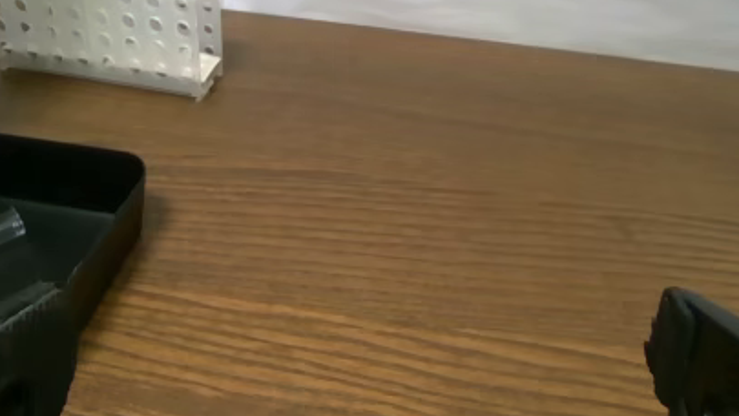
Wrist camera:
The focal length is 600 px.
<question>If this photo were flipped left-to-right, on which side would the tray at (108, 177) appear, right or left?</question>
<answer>right</answer>
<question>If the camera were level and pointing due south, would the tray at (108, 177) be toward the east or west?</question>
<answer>east</answer>
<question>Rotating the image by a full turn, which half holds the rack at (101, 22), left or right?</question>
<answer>left</answer>
